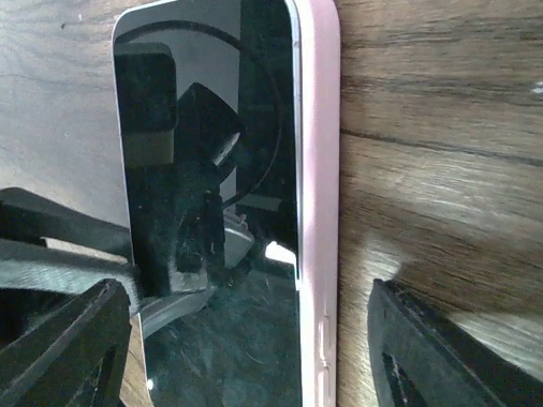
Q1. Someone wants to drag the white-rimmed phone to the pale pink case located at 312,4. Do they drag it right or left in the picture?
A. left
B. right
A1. B. right

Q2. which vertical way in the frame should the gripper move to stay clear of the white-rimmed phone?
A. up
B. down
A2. B. down

